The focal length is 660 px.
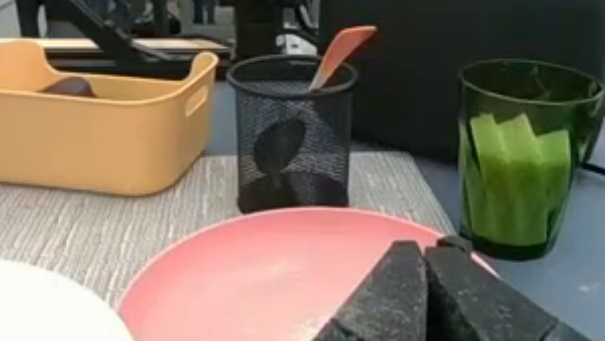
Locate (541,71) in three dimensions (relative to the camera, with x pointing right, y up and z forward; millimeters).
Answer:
(187, 77, 492)

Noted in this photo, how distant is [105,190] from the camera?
54.3 centimetres

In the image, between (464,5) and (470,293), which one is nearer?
(470,293)

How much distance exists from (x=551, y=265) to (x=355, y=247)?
0.158 meters

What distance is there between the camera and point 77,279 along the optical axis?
0.448 metres

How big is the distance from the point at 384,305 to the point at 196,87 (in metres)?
0.475

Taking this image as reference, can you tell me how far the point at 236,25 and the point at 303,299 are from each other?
42.3 centimetres

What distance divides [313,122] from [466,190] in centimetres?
12.6

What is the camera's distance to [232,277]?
38.4 cm

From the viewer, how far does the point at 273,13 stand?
71.9 centimetres

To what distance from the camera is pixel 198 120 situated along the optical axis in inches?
21.99

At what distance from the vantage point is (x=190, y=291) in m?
0.366

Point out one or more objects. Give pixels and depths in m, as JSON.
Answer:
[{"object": "plate", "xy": [291, 299], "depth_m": 0.384}]

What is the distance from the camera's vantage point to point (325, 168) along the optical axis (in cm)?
48.8

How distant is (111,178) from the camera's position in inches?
21.01

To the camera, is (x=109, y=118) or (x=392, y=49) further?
(x=392, y=49)

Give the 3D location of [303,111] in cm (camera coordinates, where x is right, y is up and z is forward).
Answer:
(0.2, 4.2, 46.3)
